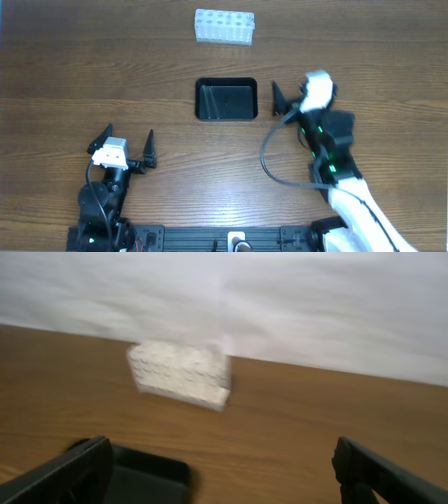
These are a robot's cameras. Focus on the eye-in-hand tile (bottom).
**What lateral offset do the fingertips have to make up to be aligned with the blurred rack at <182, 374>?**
7.5 cm left

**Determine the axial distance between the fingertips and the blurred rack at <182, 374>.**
28.5 cm

